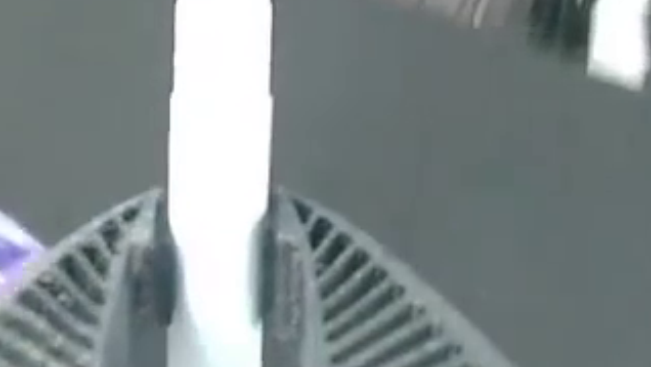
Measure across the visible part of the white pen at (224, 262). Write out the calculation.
Real span ~ 1.1 cm
Edge pixels: (174, 261), (259, 264)
Span in the image = sqrt((259 - 174)**2 + (264 - 261)**2) = 85 px
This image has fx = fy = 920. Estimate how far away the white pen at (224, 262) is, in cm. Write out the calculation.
Depth = focal length * real span / span in the image = 920 * 1.1 / 85 = 11.9 cm
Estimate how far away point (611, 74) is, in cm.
46.4
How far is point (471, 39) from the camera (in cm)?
46.7
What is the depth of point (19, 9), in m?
0.44
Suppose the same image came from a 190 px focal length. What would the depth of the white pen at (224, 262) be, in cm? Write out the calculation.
Depth = focal length * real span / span in the image = 190 * 1.1 / 85 = 2.5 cm
